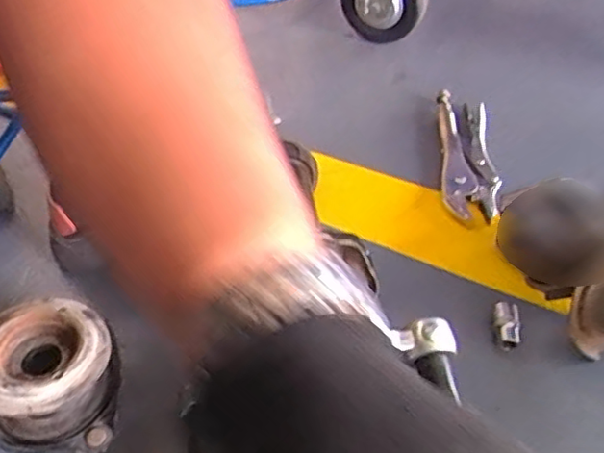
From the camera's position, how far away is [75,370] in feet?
1.426

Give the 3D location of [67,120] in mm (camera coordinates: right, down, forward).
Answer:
(-83, -38, 215)

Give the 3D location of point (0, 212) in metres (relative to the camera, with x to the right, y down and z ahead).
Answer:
(-0.330, -0.016, 0.658)

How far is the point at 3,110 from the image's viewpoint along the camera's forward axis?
2.644ft

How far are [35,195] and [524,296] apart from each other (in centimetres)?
54.5

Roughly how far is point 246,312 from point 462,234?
0.496 m

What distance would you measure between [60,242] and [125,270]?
407 millimetres

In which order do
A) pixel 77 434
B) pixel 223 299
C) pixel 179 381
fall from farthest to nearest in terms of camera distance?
pixel 179 381
pixel 77 434
pixel 223 299

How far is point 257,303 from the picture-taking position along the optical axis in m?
0.170

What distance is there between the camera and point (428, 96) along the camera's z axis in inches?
32.00

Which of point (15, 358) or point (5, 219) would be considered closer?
point (15, 358)

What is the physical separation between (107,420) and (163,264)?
1.052 feet

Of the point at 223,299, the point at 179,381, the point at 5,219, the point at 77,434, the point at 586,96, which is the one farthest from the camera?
the point at 586,96

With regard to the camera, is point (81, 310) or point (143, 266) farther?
point (81, 310)

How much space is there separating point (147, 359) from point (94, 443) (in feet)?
0.289

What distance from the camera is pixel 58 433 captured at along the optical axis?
0.451 metres

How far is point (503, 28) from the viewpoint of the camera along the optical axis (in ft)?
3.079

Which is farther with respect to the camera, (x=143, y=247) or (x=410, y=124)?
(x=410, y=124)

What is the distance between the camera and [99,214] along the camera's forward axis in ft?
0.683

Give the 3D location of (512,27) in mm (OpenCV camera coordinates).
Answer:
(325, -308, 951)

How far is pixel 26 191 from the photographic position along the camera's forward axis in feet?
2.324

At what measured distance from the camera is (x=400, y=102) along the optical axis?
871 millimetres

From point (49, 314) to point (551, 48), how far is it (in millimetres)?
827
